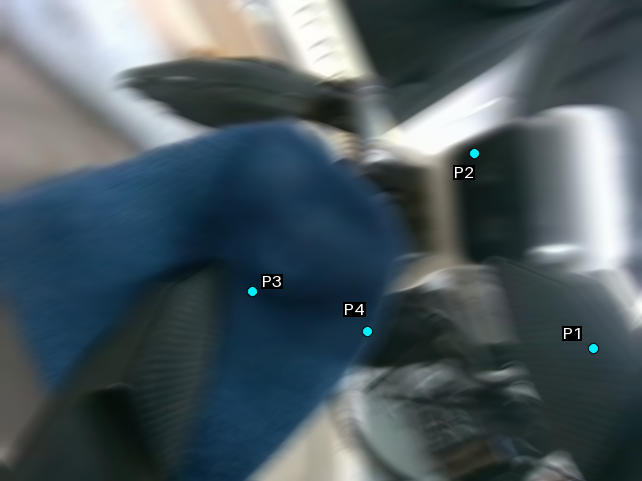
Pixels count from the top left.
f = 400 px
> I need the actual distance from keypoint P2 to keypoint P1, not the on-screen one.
~68mm
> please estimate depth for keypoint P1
~63mm
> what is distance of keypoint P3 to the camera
~99mm
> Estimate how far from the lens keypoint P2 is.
~115mm
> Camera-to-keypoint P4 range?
~99mm
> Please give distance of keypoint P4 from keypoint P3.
~31mm
